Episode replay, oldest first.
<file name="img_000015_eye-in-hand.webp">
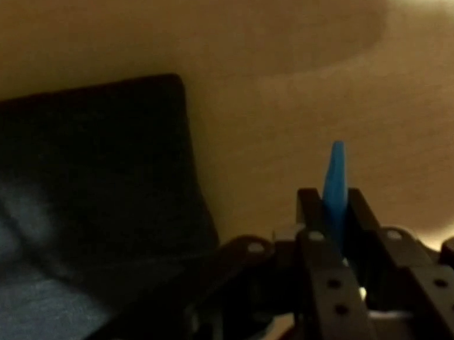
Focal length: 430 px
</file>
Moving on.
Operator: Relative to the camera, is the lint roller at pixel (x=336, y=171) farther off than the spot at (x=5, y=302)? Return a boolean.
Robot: False
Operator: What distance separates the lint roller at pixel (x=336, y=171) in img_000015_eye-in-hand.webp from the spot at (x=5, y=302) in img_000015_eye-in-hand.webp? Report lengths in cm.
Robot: 17.4
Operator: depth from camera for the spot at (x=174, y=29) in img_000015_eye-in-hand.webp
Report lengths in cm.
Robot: 20.1
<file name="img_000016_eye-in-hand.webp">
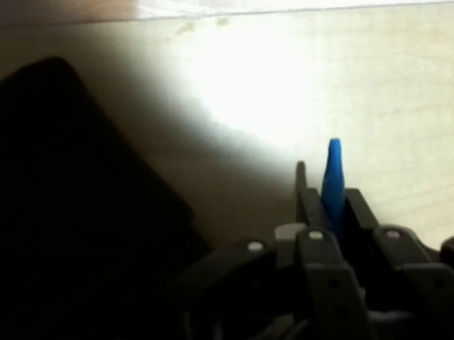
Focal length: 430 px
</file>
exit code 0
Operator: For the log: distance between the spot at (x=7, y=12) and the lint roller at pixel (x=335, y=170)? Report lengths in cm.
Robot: 15.7
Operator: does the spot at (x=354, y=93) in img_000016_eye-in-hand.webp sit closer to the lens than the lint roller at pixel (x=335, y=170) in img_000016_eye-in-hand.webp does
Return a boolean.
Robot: False
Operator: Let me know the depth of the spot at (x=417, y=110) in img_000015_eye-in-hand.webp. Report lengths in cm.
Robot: 21.1
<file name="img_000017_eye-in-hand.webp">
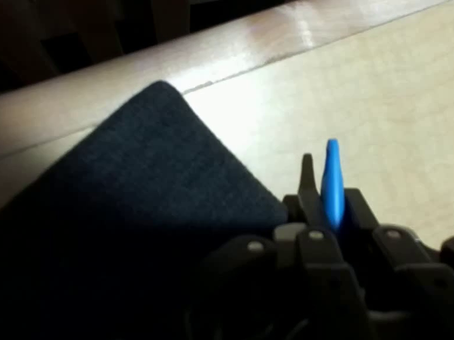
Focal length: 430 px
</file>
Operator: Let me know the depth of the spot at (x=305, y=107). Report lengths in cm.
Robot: 18.4
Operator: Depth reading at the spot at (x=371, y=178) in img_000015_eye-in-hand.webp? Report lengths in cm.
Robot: 22.1
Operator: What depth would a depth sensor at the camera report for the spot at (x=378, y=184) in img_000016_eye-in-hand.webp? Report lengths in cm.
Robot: 20.3
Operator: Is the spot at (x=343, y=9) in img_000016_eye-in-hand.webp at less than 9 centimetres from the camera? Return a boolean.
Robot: False
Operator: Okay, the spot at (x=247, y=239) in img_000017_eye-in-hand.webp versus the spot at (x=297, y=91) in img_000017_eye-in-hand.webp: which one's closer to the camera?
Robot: spot at (x=247, y=239) in img_000017_eye-in-hand.webp
